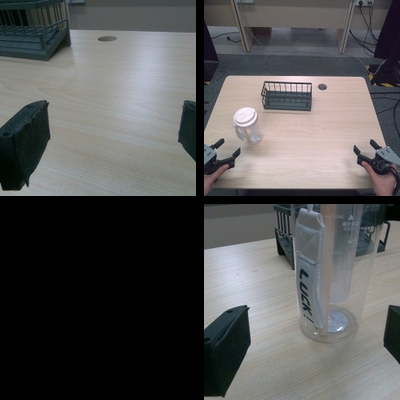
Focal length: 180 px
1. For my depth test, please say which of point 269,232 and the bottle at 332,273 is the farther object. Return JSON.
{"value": "point 269,232"}
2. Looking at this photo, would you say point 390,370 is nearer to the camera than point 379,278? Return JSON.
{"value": true}
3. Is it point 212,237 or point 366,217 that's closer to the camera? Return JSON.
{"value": "point 366,217"}
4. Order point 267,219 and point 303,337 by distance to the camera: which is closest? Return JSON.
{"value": "point 303,337"}
